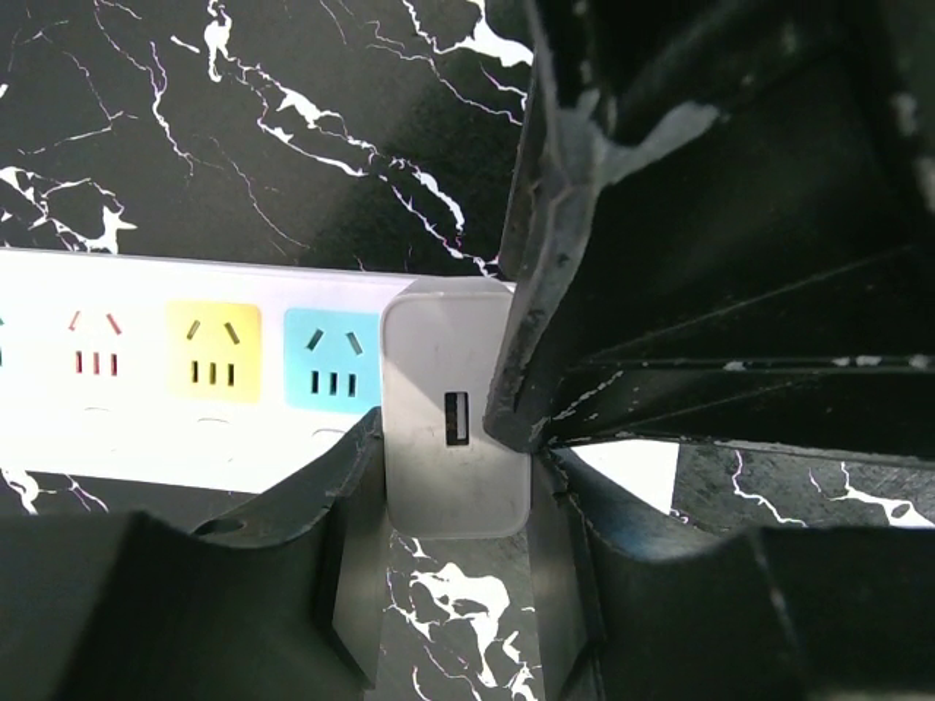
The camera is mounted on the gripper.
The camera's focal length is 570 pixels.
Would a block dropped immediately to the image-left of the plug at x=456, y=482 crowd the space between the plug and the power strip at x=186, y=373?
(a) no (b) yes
b
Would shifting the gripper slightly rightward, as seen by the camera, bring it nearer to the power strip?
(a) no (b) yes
a
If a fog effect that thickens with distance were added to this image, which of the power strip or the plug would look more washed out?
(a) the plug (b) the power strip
b
